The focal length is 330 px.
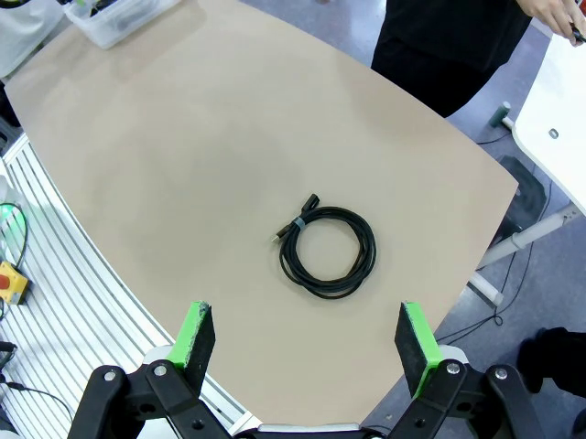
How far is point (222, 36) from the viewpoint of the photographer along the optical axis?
639 millimetres

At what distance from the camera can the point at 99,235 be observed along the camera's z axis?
49.5 cm

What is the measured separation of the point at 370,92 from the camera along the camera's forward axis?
58.2 centimetres

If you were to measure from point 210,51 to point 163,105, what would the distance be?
0.538 ft

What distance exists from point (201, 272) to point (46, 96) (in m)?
0.626

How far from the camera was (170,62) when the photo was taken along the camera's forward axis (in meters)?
0.616

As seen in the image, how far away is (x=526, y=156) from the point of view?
61.24 inches

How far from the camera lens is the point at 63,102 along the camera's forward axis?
0.595 meters

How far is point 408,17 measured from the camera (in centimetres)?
60.5

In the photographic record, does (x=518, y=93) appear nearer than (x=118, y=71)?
No

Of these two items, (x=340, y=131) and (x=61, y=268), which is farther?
(x=61, y=268)

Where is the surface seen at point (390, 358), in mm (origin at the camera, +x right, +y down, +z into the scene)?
(140, 187, 438)

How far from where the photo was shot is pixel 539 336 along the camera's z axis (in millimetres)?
1217

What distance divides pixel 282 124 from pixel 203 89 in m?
0.181

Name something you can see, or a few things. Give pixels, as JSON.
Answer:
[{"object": "loose cable", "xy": [371, 251]}]

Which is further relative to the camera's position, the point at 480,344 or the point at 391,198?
the point at 480,344

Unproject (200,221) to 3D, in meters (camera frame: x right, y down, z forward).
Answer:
(-0.144, -0.010, 0.503)

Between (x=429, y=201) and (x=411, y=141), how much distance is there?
0.117m
